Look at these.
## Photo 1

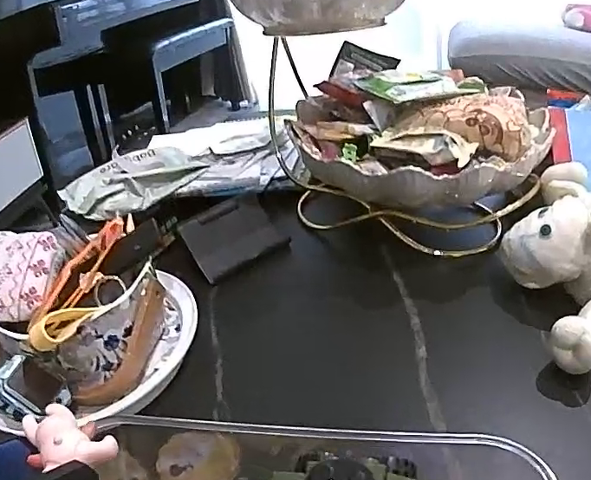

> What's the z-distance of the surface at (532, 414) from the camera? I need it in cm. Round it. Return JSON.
{"estimate_cm": 33}
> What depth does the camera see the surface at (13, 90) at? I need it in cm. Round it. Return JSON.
{"estimate_cm": 155}
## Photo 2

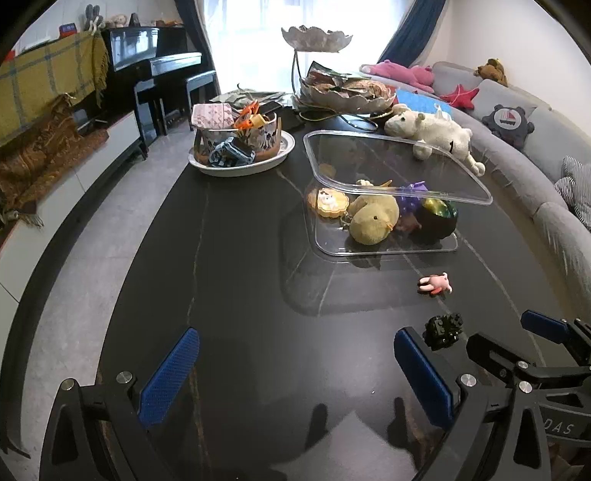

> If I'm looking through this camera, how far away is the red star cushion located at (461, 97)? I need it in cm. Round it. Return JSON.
{"estimate_cm": 138}
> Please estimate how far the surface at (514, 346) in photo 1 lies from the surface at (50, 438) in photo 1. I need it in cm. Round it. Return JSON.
{"estimate_cm": 36}
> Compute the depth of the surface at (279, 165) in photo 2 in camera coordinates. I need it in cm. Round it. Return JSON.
{"estimate_cm": 42}
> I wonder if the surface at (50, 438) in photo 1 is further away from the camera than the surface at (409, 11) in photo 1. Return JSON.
{"estimate": false}
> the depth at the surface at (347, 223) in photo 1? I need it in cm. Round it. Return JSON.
{"estimate_cm": 59}
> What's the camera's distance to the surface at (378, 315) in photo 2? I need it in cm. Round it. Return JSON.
{"estimate_cm": 22}
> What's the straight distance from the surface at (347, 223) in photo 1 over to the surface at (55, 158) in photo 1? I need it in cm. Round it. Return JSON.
{"estimate_cm": 168}
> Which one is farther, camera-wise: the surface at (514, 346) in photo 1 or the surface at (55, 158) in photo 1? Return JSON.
{"estimate": "surface at (55, 158) in photo 1"}
